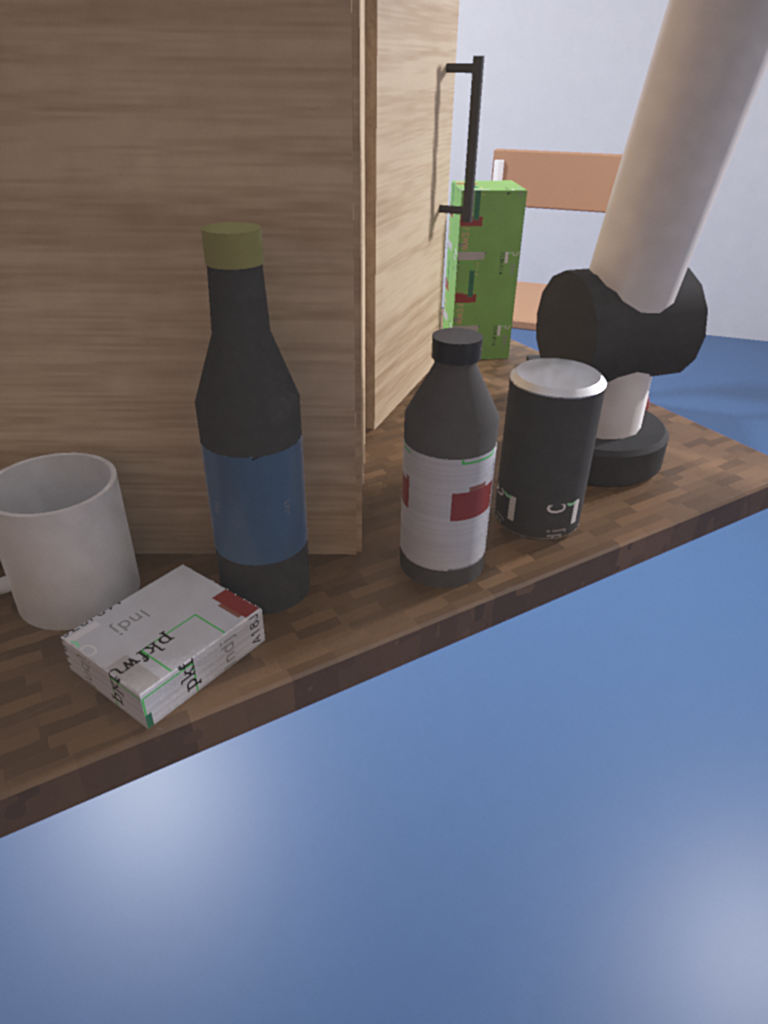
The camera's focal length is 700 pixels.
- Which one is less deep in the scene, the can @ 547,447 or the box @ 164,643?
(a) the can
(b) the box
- b
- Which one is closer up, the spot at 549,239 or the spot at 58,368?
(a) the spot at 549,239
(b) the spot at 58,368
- b
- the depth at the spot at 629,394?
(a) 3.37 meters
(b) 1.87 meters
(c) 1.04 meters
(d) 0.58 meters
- d
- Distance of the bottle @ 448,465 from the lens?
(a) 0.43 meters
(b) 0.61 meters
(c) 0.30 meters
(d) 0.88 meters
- a
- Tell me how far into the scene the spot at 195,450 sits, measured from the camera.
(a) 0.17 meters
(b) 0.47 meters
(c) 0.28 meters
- b
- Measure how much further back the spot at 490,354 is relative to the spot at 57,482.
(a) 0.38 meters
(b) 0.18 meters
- a
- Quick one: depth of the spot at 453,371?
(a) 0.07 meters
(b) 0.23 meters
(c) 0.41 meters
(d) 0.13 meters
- c
